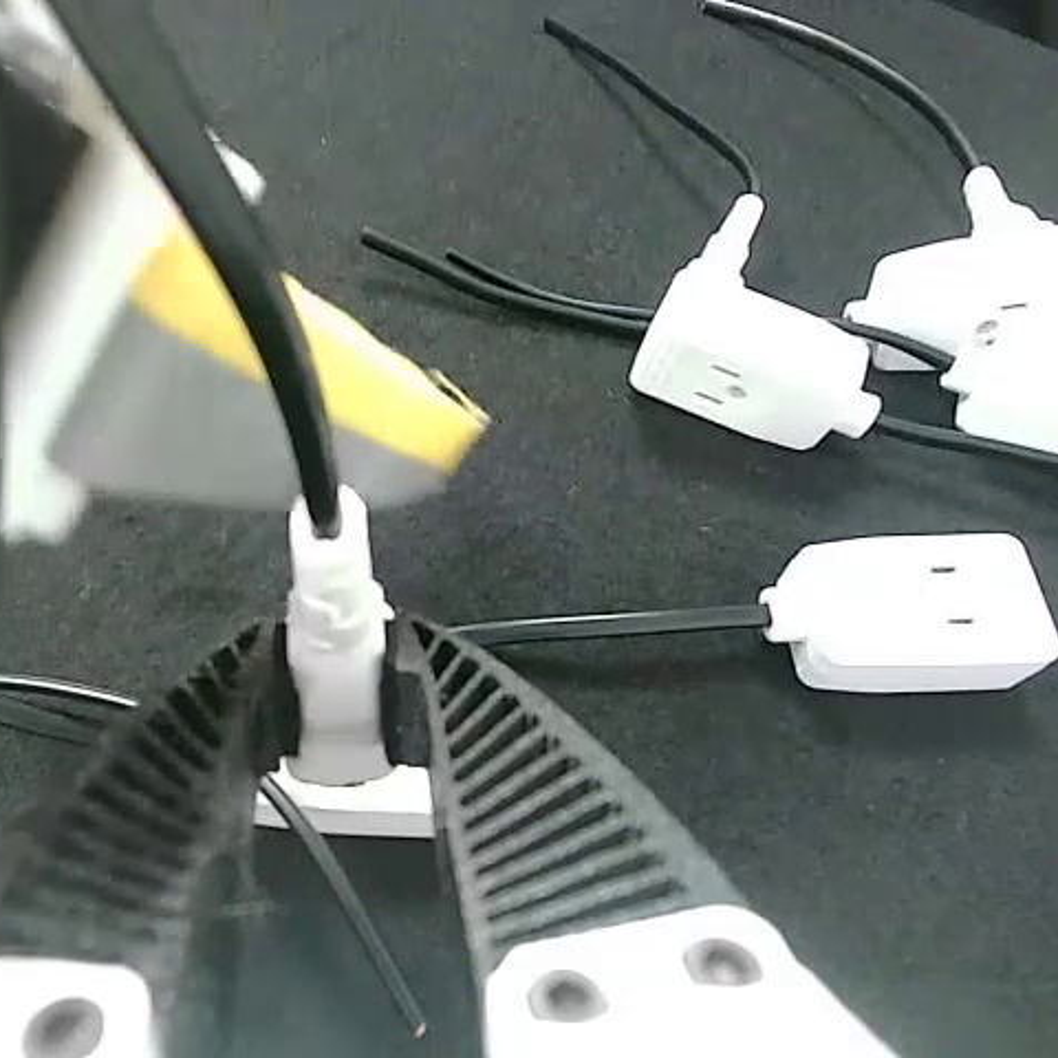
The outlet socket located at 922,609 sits 0.204 m from the camera.
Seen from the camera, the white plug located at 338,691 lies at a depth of 0.122 m.
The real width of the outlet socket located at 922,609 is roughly 0.032 m.
